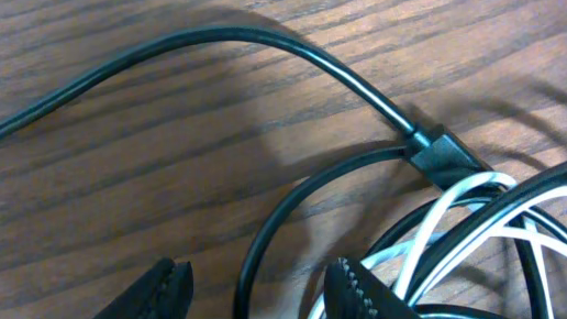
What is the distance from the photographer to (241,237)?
0.11m

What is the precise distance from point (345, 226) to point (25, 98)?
0.10 metres

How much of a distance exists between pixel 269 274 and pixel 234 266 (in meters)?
0.01

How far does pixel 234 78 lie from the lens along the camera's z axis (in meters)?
0.11

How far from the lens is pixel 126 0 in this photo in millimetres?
106

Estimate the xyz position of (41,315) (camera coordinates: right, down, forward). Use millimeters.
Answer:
(-68, 44, 96)

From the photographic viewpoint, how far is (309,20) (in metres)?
0.12

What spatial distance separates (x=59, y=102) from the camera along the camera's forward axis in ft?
0.33

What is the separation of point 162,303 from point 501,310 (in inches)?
4.59

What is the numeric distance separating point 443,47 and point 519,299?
92mm

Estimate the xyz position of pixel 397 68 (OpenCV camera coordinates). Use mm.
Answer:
(39, -31, 125)

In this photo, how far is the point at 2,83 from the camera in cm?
9.7

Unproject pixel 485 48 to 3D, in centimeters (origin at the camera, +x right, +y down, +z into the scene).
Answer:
(7.3, -4.0, 13.3)

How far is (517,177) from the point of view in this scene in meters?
0.13

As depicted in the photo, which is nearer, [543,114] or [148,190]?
[148,190]

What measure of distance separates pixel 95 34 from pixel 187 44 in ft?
0.09

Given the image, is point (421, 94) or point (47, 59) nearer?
point (47, 59)

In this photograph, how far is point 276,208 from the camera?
0.11 m

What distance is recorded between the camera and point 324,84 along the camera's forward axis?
11.8 centimetres

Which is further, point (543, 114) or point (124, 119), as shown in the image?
point (543, 114)

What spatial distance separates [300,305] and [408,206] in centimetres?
4.8
